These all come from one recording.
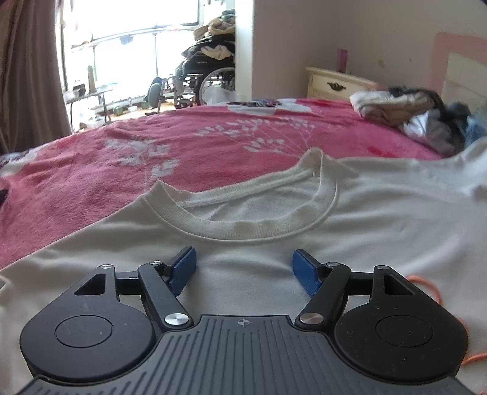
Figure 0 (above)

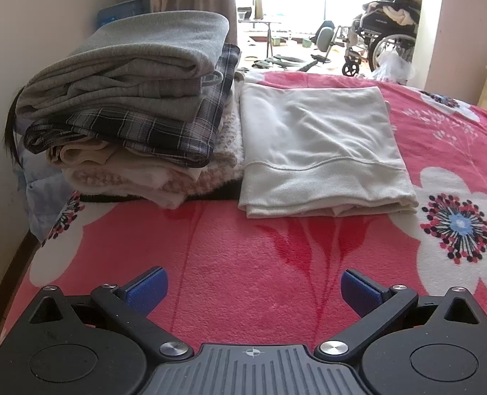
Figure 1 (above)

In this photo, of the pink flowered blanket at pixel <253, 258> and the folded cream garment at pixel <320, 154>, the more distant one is the folded cream garment.
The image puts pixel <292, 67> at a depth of 1.33 m.
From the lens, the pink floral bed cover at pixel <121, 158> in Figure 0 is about 0.28 m away.
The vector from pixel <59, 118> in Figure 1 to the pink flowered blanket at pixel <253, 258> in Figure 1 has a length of 0.26 m.
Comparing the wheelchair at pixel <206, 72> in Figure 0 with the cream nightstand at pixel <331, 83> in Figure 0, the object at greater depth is the wheelchair.
